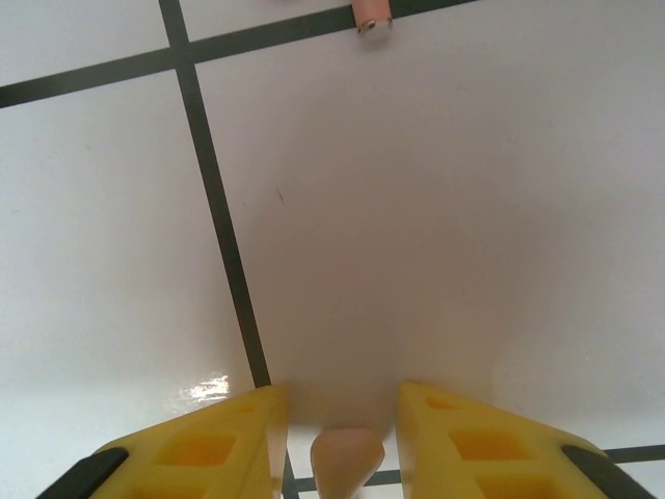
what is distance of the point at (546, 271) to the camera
Around 8.3 centimetres.
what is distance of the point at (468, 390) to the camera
Around 9.1 centimetres.
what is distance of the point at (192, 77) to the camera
Around 7.9 centimetres.
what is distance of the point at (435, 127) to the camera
Around 7.8 centimetres.
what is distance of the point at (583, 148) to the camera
Around 7.7 centimetres.
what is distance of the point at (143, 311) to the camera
Around 9.3 centimetres.
